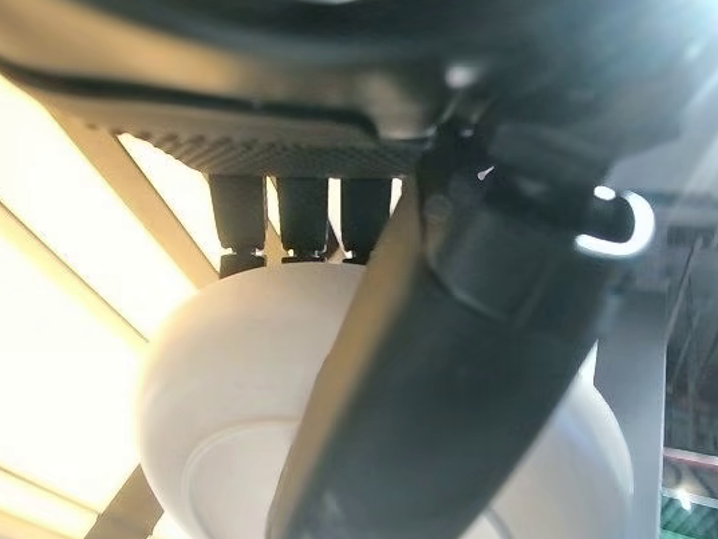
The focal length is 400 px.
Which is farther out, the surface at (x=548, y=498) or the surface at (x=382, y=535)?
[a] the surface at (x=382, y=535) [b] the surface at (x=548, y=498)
b
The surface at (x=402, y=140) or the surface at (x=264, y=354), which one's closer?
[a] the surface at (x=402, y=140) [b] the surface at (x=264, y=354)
a
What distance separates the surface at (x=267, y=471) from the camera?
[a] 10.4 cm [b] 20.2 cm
a
